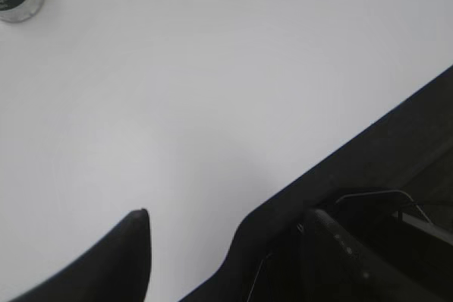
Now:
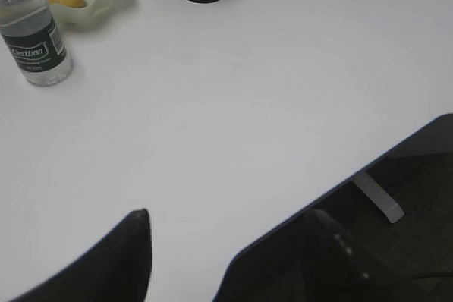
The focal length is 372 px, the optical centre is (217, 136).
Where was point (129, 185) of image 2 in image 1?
[131, 147]
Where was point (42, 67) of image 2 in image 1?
[9, 5]
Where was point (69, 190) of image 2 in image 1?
[69, 155]
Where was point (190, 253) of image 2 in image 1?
[201, 219]
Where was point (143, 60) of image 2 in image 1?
out of view
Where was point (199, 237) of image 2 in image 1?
[209, 202]
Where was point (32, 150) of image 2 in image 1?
[19, 109]
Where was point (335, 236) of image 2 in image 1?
on the gripper
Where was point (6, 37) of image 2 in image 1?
out of view
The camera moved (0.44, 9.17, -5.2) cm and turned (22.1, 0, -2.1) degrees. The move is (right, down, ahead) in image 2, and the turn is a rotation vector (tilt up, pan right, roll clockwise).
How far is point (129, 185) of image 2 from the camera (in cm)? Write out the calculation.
Match in image 1: (131, 147)
Lens distortion: small
Corrected for the turn = (131, 147) rotated by (-22.1, 0, 2.1) degrees = (120, 296)
Parallax in y = 296 - 185 = 111 px
Pixels from centre = 296 - 136 = 160 px
Depth = (focal length * move down - pixels from centre * move ahead) / parallax = (372 * 9.17 - 160 * (-5.2)) / 111 = (3411.24 - (-832)) / 111 = 4243.24 / 111 = 38.2 cm
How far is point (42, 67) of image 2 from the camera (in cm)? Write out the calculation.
Match in image 1: (9, 5)
Lens distortion: small
Corrected for the turn = (9, 5) rotated by (-22.1, 0, 2.1) degrees = (23, 147)
Parallax in y = 147 - 67 = 80 px
Pixels from centre = 147 - 136 = 11 px
Depth = (focal length * move down - pixels from centre * move ahead) / parallax = (372 * 9.17 - 11 * (-5.2)) / 80 = (3411.24 - (-57.2)) / 80 = 3468.44 / 80 = 43.4 cm
